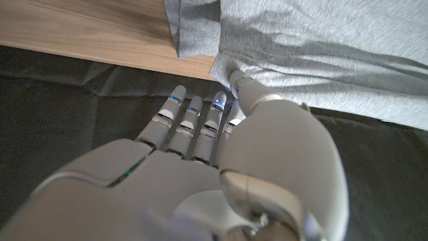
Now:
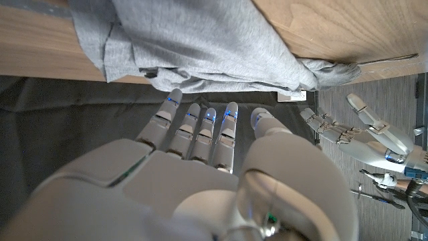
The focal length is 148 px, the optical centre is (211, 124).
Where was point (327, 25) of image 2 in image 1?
out of view
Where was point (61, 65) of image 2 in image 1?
[143, 36]
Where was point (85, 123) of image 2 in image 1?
[153, 115]
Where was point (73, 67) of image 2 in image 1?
[153, 40]
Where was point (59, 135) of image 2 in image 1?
[128, 124]
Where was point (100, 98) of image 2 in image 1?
[171, 91]
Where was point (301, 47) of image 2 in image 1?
out of view
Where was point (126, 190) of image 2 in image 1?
on the gripper
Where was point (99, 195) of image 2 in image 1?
on the gripper
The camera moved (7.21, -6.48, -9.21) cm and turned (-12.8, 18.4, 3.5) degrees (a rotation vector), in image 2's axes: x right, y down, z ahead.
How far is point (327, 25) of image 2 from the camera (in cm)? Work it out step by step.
Same point in image 1: out of view, so can't triangulate
Estimated depth: about 16.6 cm
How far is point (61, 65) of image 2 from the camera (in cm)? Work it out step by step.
Same point in image 1: (143, 36)
Lens distortion: small, but non-square pixels can throw off triangulation
Estimated depth: about 23.5 cm
